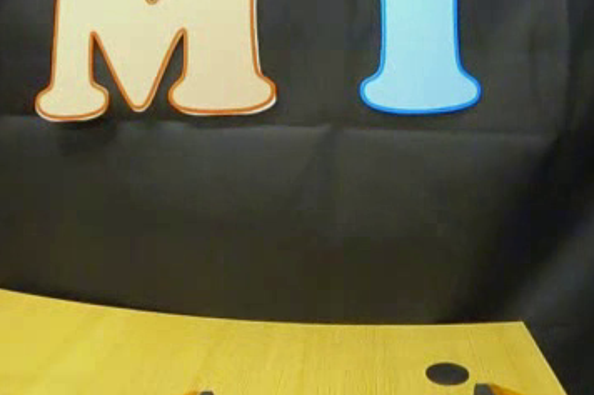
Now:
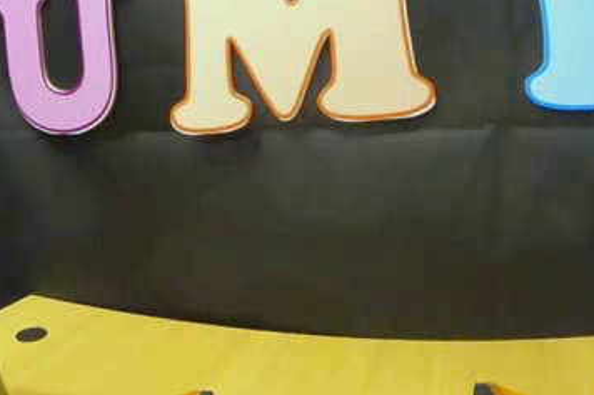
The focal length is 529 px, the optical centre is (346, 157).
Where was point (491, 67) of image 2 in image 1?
[331, 70]
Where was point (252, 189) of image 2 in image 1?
[105, 174]
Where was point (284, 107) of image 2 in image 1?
[138, 99]
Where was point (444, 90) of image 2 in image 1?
[285, 90]
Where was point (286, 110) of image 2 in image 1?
[139, 102]
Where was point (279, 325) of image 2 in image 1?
[129, 304]
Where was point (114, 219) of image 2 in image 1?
out of view
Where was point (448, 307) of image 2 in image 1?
[281, 292]
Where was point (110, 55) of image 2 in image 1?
out of view
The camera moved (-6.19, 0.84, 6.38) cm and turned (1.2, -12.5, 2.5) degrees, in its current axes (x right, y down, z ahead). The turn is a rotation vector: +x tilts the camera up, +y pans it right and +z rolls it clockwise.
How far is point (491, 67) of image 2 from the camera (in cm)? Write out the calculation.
In image 1: (331, 70)
Lens distortion: too large to triangulate
Depth by eye ≈ 67.0 cm
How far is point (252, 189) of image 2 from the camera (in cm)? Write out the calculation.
In image 1: (105, 174)
Lens distortion: too large to triangulate
Depth by eye ≈ 75.3 cm
